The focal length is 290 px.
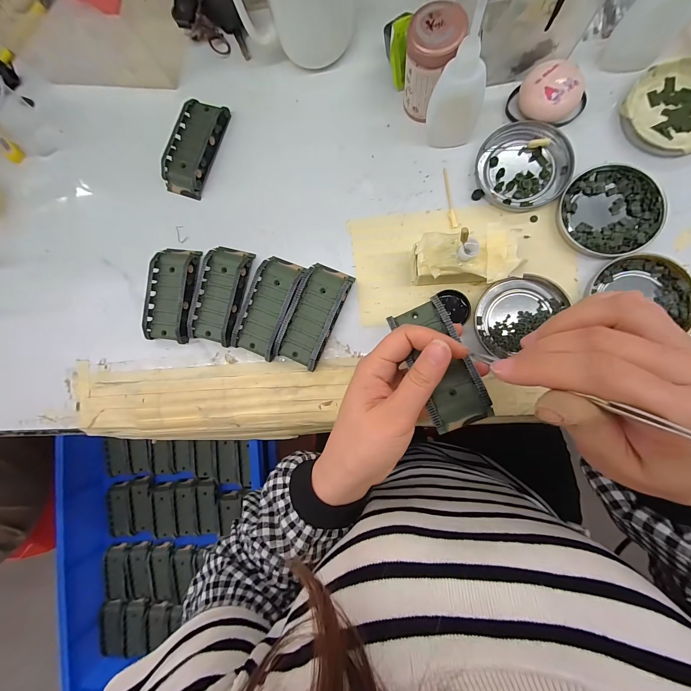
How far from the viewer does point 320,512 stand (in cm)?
22.7

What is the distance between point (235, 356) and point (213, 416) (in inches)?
2.50

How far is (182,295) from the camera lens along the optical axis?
29.5cm

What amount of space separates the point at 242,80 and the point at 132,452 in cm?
61.4

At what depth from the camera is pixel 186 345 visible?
1.016 ft

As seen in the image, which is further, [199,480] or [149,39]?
[199,480]

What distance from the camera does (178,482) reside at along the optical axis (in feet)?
1.82

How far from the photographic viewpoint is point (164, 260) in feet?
1.00

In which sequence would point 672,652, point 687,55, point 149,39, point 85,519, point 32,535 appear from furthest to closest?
point 32,535 → point 85,519 → point 149,39 → point 687,55 → point 672,652

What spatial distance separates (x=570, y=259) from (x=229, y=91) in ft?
1.26

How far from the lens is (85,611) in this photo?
0.53m

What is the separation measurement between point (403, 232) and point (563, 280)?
15.0 centimetres

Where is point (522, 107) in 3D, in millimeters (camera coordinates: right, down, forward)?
(160, -215, 265)

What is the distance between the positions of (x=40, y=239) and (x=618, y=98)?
2.019 feet

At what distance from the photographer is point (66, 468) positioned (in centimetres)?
50.9

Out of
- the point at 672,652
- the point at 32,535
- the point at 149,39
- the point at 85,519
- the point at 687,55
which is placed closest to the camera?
the point at 672,652

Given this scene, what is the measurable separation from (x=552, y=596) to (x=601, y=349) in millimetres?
137

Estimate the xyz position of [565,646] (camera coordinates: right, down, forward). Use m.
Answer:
(0.108, 0.147, 0.143)

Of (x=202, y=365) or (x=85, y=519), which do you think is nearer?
(x=202, y=365)

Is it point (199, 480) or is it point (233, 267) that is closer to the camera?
point (233, 267)

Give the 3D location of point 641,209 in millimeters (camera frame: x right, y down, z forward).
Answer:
(253, -116, 250)

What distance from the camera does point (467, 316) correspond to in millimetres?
264

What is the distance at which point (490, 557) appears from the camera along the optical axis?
0.578 ft
